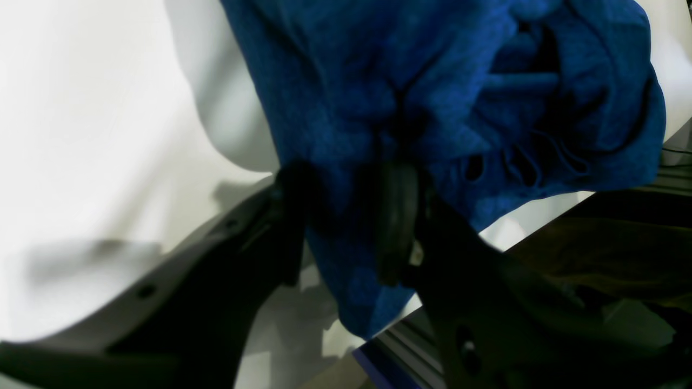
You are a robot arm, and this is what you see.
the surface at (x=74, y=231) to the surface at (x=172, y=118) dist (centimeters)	5
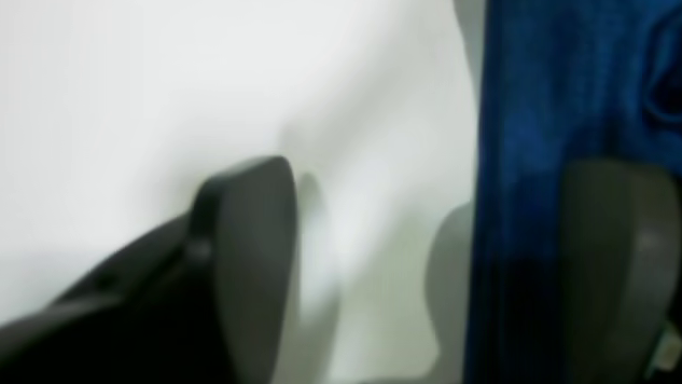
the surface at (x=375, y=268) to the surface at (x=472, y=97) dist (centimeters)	4
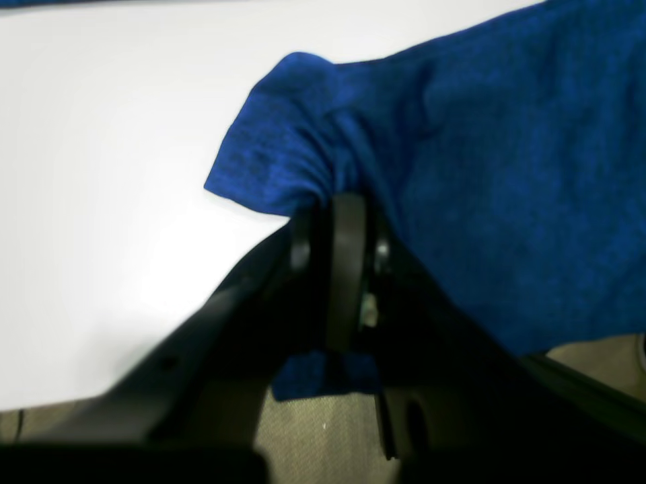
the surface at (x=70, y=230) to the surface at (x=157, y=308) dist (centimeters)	4
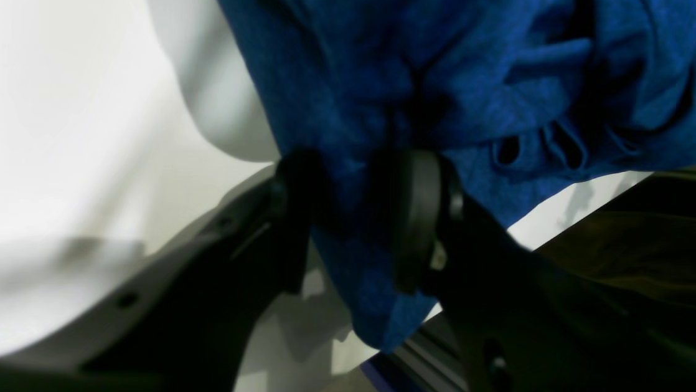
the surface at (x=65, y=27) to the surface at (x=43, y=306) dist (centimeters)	8
